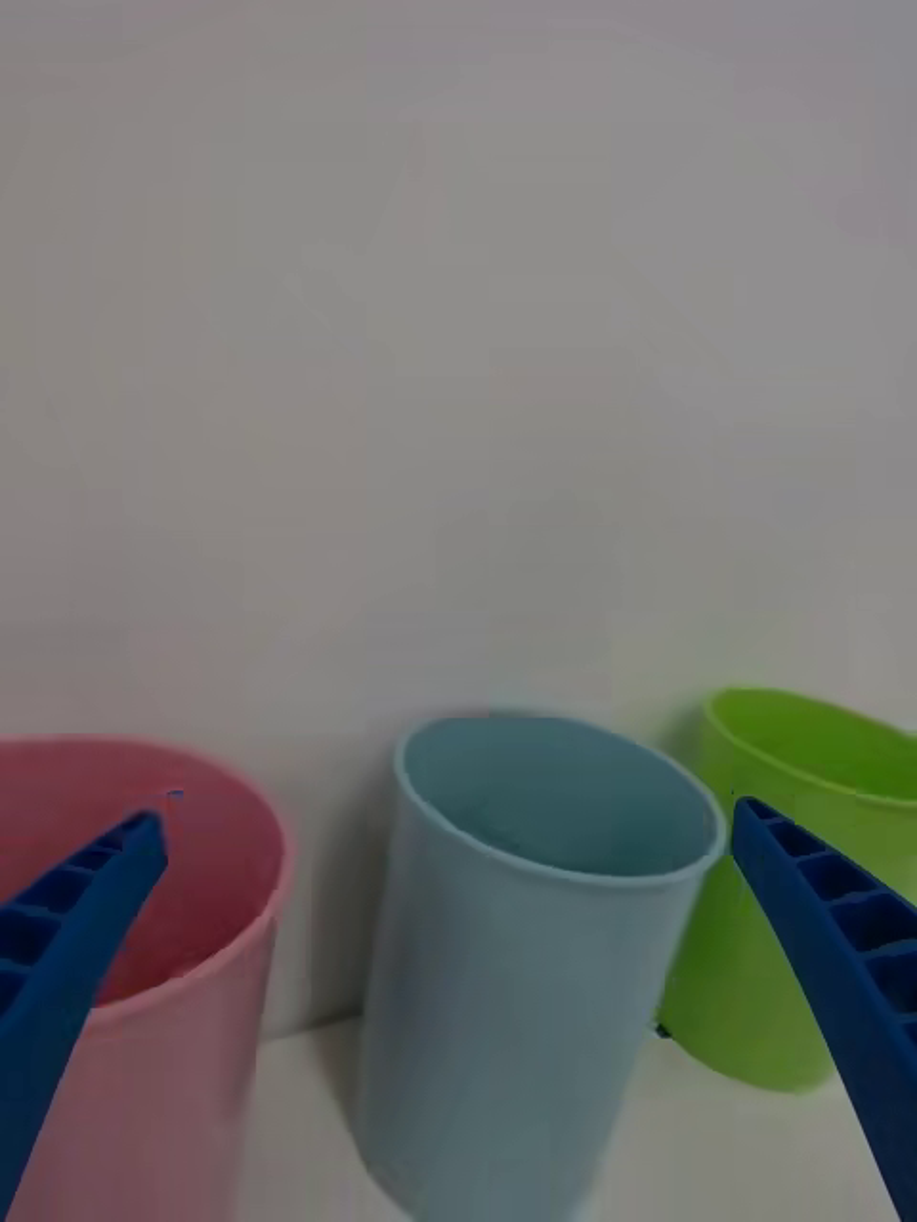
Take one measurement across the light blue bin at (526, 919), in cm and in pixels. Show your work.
Actual size ≈ 14.5 cm
Opposite edges: (373, 955), (662, 989)
Apparent size = sqrt((662 - 373)^2 + (989 - 955)^2) = 291 px
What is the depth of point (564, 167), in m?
0.369
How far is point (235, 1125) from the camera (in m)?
0.286
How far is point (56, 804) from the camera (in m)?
0.334
